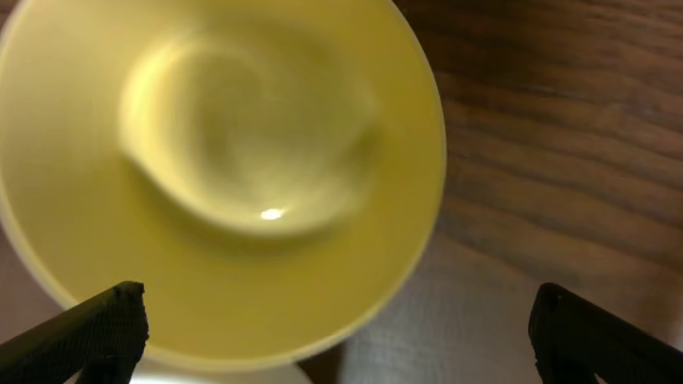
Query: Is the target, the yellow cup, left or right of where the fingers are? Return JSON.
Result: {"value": "left"}
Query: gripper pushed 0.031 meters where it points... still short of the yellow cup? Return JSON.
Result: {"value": true}
